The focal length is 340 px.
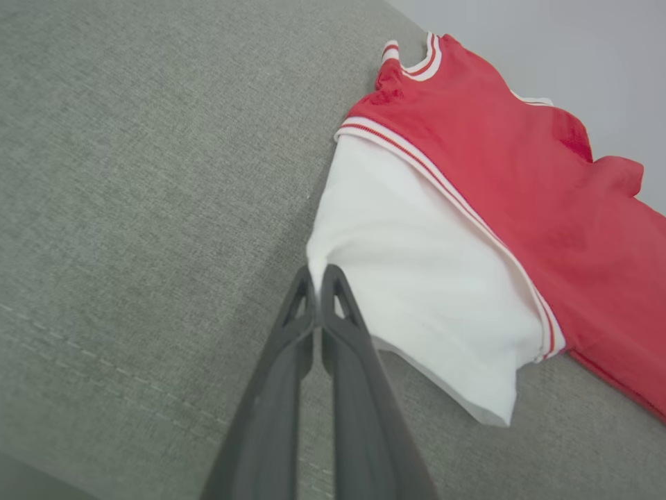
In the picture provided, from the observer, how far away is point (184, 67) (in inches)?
6.00

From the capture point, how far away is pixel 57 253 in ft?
0.357

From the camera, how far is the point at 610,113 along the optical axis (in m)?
0.550

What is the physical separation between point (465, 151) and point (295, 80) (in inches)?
4.15

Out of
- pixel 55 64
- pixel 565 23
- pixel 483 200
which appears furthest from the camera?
pixel 565 23

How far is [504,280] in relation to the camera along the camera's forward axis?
16.5 centimetres

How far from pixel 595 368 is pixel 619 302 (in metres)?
0.059

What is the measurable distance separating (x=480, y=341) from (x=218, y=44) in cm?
19.2

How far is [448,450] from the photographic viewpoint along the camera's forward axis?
14.5 cm

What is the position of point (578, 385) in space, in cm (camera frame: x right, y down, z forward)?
(12.7, 7.0, 18.0)

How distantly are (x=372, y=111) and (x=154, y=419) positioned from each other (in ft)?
0.552

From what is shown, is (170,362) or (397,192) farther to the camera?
(397,192)

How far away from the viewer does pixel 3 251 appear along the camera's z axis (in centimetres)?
10.2

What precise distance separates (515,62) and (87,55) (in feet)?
1.966

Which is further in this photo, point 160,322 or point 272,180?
point 272,180

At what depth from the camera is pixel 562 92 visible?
0.548 metres

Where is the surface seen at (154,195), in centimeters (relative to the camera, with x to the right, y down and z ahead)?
(-6.9, -2.1, 12.6)

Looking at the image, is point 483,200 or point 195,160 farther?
point 483,200

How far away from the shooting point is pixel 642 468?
0.604 ft

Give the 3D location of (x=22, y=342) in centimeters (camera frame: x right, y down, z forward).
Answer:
(-9.8, 3.0, 9.9)

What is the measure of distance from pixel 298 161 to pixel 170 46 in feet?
0.277

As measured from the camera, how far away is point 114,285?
0.114 metres

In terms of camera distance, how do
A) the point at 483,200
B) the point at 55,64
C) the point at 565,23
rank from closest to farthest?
the point at 55,64 → the point at 483,200 → the point at 565,23
